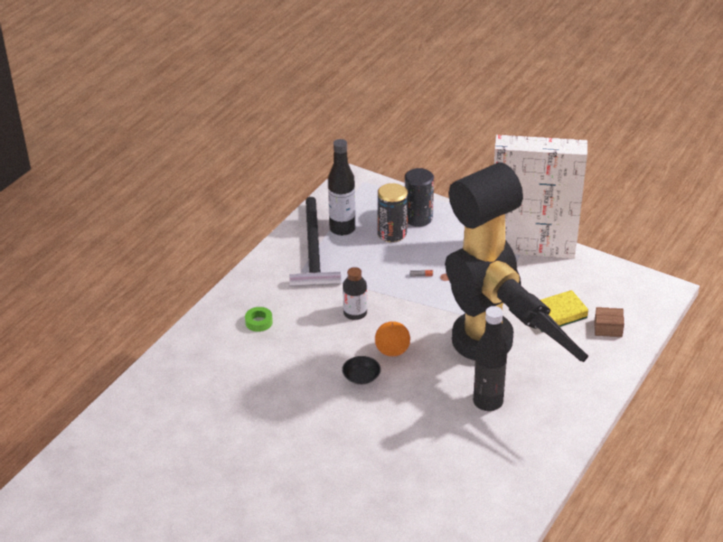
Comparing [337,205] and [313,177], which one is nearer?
[337,205]

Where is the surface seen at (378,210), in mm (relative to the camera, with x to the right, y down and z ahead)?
(37, -134, 2946)

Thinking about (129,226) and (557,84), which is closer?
(129,226)

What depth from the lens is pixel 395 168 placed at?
4.446m

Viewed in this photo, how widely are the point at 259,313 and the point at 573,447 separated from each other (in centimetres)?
71.3

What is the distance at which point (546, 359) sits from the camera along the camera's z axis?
2.695 meters

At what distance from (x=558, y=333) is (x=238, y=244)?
73.03 inches

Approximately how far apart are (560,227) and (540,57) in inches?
87.13

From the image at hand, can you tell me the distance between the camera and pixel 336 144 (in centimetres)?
287.4

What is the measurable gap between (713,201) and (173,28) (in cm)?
216.4

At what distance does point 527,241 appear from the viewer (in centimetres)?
291.8

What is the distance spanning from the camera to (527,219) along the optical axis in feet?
9.442

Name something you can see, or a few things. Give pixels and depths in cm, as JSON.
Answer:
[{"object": "bottle", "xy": [341, 192], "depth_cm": 292.6}]

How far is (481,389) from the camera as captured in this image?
255.6 centimetres

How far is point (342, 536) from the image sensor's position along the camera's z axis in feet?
7.744

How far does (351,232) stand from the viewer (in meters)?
3.007

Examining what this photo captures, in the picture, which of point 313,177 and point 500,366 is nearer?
point 500,366

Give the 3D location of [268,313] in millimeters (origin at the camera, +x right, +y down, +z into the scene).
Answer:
(-192, 89, 2780)
